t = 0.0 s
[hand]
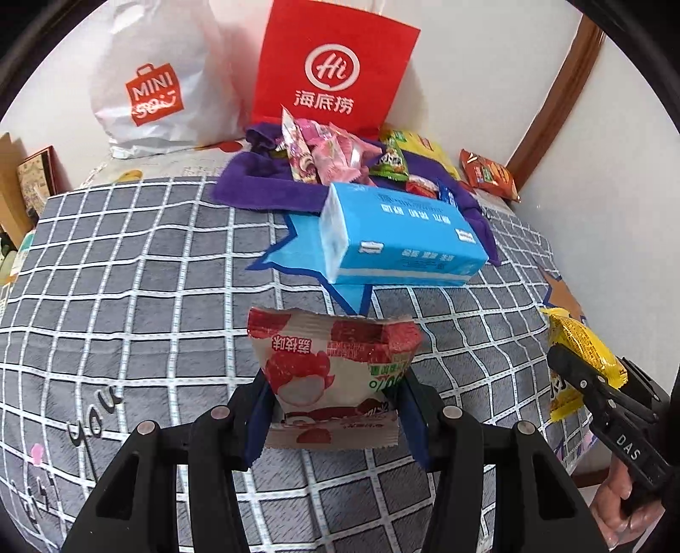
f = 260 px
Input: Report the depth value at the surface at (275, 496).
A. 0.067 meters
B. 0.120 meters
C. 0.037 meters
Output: B
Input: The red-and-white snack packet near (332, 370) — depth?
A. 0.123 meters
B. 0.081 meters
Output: B
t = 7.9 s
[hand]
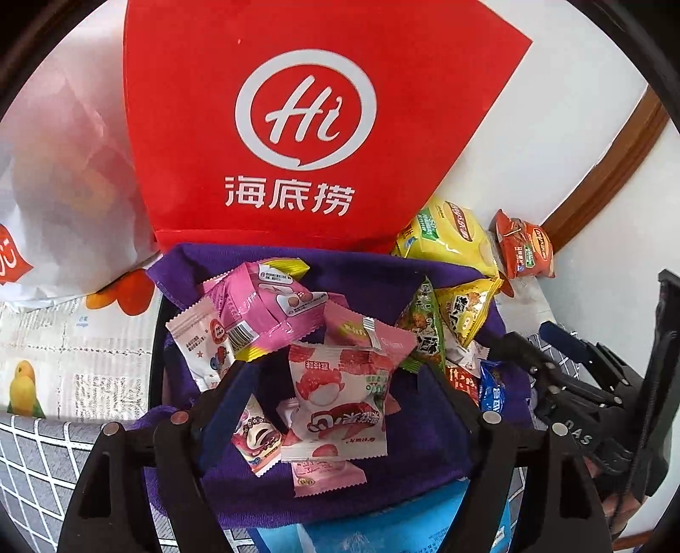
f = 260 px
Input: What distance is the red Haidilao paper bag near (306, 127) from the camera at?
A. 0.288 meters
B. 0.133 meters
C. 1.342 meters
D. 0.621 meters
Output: B
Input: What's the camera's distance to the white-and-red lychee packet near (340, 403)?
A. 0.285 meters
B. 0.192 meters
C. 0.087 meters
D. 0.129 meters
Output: D
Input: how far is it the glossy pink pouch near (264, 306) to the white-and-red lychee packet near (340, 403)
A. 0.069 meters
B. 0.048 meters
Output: A
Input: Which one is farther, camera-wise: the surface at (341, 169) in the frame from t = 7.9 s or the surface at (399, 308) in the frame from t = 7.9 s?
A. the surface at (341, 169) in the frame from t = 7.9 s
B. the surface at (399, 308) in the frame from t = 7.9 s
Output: B
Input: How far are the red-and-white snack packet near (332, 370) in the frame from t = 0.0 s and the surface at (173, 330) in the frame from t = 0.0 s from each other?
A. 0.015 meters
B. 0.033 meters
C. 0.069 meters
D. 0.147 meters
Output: D
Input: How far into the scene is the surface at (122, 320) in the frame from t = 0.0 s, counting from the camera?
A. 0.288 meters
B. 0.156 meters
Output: B
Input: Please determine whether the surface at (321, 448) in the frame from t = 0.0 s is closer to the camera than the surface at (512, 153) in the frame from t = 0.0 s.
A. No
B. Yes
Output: B
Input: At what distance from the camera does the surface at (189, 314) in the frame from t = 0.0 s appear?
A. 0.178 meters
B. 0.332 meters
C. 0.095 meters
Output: A
